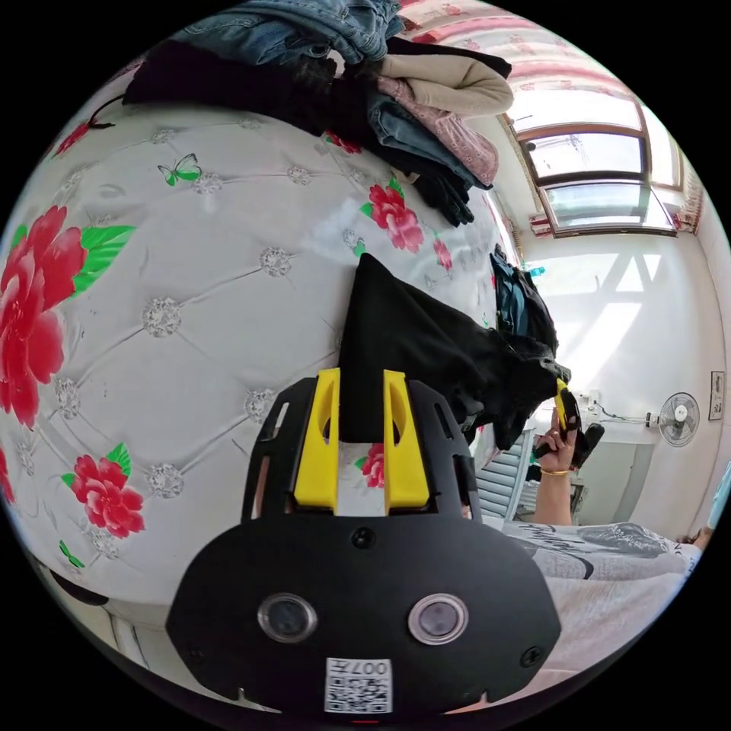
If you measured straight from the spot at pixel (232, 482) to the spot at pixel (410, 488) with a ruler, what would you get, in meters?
0.154 meters.
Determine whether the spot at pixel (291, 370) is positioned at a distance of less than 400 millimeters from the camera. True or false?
True.
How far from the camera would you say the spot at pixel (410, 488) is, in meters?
0.063 meters.
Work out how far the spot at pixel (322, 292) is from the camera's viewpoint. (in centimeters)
20.1 centimeters.
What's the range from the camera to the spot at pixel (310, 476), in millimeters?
66 millimeters.
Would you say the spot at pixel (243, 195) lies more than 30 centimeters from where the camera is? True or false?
False.
